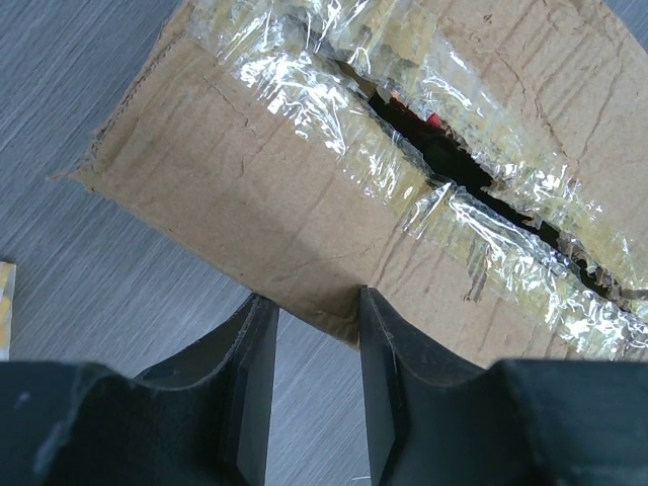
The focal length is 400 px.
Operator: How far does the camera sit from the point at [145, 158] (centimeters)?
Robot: 10.7
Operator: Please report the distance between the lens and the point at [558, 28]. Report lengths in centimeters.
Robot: 14.1
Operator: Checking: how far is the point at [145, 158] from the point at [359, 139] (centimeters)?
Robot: 6.4
